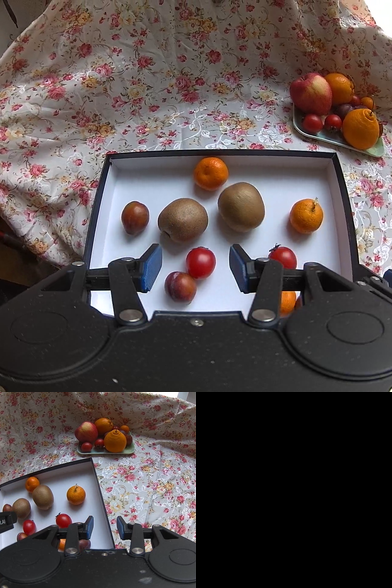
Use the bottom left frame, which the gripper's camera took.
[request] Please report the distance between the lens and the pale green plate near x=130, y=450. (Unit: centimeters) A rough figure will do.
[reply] 34 cm.
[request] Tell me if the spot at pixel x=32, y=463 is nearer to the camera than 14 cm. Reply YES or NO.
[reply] NO.
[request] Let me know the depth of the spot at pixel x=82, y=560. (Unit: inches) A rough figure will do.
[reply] 2 in.
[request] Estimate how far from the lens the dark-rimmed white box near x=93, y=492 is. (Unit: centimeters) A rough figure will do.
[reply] 27 cm.
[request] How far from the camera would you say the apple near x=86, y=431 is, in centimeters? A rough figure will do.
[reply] 31 cm.
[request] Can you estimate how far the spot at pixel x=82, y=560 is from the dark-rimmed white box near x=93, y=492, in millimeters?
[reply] 220 mm.
